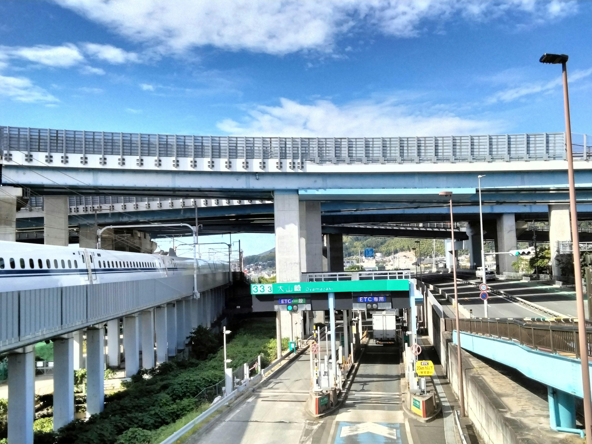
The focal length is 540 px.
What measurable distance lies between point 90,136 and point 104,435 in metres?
25.5

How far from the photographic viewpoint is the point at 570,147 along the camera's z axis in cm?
1216

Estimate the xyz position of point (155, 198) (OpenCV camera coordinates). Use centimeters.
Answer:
(-1567, -261, 5993)

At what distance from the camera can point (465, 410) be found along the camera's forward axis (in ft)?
76.8

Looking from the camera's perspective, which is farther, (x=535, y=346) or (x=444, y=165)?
(x=444, y=165)

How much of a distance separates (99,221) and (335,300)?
132 feet

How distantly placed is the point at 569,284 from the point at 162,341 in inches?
1549

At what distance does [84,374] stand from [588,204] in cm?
5632

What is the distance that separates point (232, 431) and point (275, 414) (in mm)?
3127

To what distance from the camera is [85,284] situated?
2771cm

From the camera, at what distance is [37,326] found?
720 inches

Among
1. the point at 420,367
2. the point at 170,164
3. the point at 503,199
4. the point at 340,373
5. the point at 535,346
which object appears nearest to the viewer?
the point at 535,346

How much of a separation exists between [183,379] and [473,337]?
1553 centimetres

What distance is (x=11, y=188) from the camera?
40297mm

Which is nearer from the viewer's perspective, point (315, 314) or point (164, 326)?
point (164, 326)

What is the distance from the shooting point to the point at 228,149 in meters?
42.2

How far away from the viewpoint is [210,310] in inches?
2453

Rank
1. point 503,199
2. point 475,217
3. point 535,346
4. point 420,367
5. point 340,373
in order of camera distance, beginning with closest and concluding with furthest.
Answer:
point 535,346 < point 420,367 < point 340,373 < point 503,199 < point 475,217

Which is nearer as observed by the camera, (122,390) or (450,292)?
(122,390)

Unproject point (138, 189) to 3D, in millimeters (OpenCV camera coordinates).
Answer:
(-12373, -2566, 42223)

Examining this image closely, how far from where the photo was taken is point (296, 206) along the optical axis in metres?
43.8

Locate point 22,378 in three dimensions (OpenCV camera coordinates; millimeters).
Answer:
(-10197, 5831, 19998)

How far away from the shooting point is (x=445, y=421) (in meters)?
22.4
